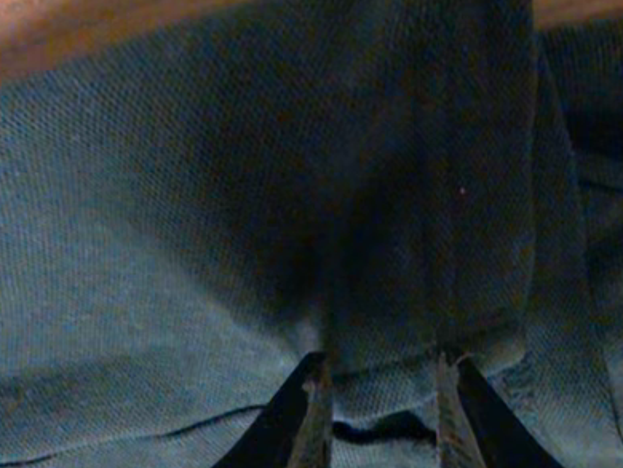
finger-to-fabric at (361,174) gap:
4 centimeters.
